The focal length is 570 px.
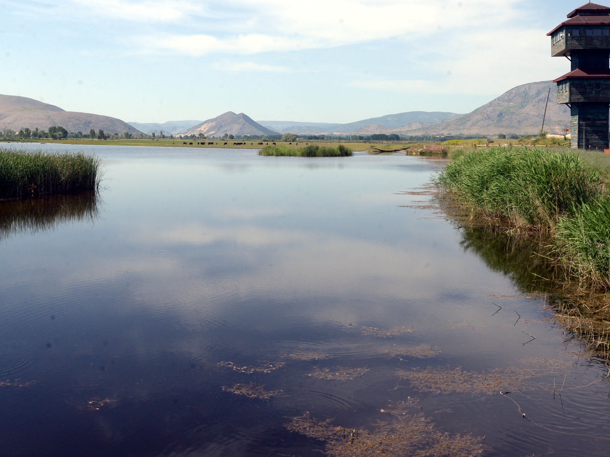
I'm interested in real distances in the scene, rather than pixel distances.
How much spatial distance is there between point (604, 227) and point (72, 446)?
10.3 m

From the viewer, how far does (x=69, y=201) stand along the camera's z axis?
27.0 m

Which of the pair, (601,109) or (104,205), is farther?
(601,109)

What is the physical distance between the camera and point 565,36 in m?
47.0

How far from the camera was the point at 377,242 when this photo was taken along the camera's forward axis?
1767 cm

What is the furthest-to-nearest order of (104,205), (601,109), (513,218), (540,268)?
(601,109) → (104,205) → (513,218) → (540,268)

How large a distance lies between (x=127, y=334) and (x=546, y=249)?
12.4 metres

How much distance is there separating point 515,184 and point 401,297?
359 inches

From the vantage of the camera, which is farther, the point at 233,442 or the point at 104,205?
the point at 104,205

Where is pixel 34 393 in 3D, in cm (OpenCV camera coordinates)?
(-338, 206, 689)

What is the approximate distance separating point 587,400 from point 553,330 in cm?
290

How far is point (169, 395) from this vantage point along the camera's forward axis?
6.91 metres

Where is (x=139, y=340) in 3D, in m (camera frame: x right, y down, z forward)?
(-2.61, 1.76, 8.78)

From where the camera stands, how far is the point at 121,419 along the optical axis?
20.7 ft

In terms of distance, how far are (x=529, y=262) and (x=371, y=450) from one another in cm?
1103

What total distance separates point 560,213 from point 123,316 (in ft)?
43.9

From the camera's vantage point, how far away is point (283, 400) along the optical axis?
271 inches

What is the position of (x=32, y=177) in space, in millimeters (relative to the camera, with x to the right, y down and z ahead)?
(-13715, -2540, 27661)

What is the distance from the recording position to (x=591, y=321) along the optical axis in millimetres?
10380

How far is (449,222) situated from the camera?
22.0m

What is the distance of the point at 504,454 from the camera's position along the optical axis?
5.93 meters

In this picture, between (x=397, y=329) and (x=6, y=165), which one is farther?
(x=6, y=165)

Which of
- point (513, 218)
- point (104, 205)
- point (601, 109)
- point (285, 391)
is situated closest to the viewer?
point (285, 391)
